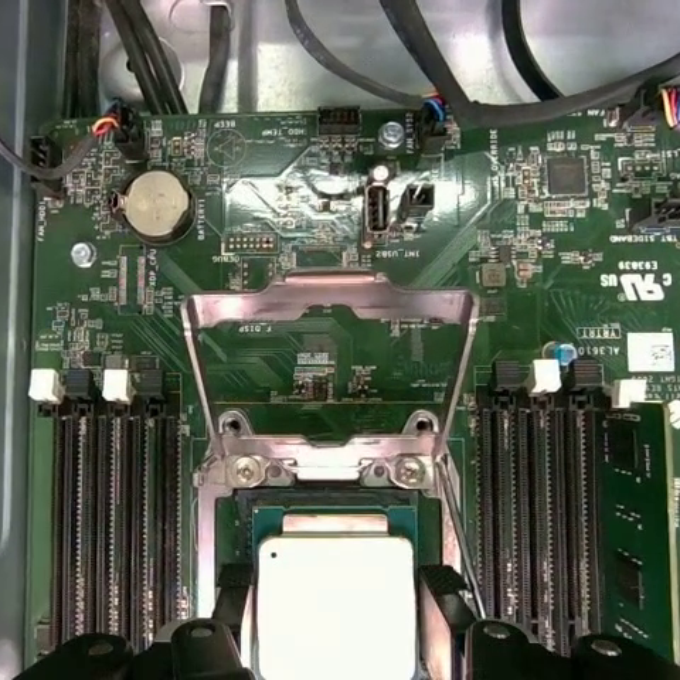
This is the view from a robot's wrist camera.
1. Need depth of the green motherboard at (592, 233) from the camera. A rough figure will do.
Looks like 17 cm.
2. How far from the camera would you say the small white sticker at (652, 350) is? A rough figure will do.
16 cm from the camera.
